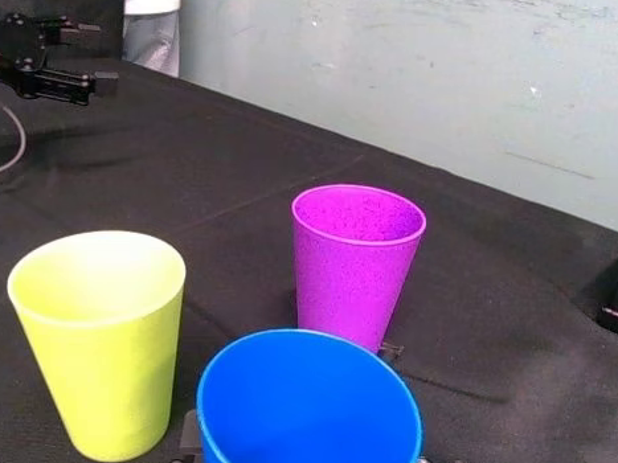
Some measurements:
[request] 2.5cm wide hole, the yellow-green cup at (x=95, y=296) pass or not
[reply] Nope
[request] how far between the yellow-green cup at (x=95, y=296) and the blue cup at (x=311, y=425)
[centimeters] Reply in plain English.
[reply] 10.7cm
[request] Could you tell me how long the yellow-green cup at (x=95, y=296) is in the real world? [centimeters] Reply in plain English.
[reply] I make the yellow-green cup at (x=95, y=296) about 9.1cm.
